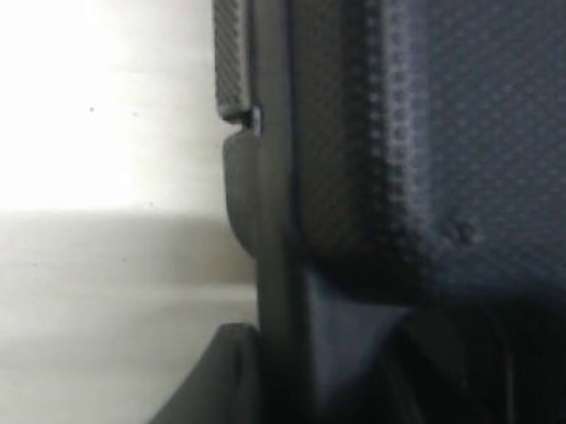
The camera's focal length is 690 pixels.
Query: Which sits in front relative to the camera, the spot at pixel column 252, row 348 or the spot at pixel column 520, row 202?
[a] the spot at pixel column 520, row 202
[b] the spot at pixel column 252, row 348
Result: a
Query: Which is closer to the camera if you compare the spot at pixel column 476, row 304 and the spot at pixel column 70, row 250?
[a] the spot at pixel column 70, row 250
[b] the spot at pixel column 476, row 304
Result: b
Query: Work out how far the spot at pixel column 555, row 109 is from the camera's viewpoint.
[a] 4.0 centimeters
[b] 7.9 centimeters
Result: b
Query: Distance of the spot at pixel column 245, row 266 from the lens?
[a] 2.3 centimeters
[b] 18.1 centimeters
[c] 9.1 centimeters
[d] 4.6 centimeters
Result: b
